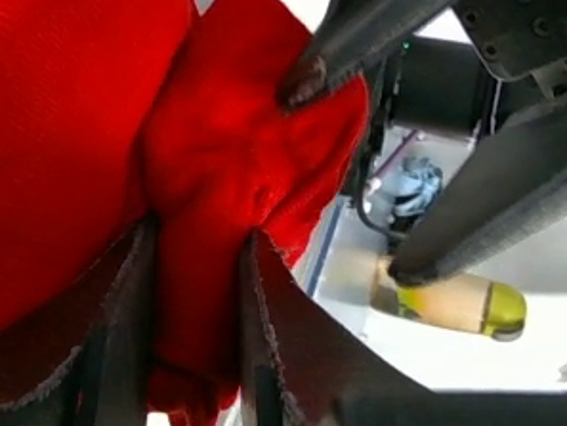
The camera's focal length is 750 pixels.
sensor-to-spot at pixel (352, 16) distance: 14 cm
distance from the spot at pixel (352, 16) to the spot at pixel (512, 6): 6 cm
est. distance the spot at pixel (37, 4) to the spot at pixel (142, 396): 6 cm
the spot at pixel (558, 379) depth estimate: 100 cm
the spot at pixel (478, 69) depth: 48 cm
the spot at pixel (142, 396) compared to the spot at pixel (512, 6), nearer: The spot at pixel (142, 396)
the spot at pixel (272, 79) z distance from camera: 14 cm
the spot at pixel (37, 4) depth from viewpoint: 9 cm
